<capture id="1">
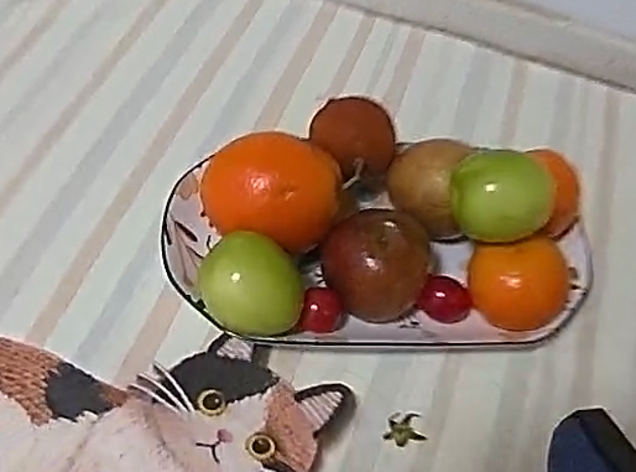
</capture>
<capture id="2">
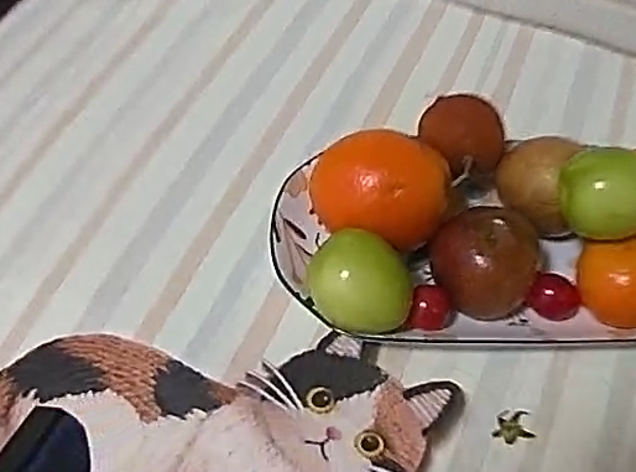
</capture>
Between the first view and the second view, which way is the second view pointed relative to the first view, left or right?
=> Left.
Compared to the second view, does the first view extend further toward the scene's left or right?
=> Right.
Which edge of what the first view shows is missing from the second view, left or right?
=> Right.
